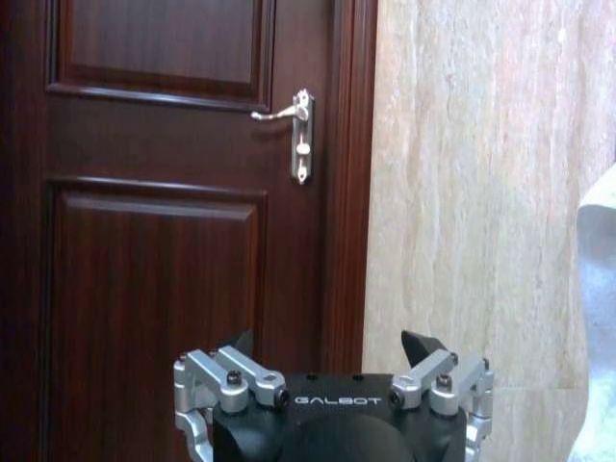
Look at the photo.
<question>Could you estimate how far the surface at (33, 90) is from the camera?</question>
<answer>About 61.7 cm.</answer>
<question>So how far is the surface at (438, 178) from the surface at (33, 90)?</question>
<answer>About 80.1 cm.</answer>
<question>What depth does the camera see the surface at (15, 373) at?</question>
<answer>About 62.3 cm.</answer>
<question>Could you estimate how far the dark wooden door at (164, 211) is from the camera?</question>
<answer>About 64.7 cm.</answer>
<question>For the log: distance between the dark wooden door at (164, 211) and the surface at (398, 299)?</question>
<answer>About 49.1 cm.</answer>
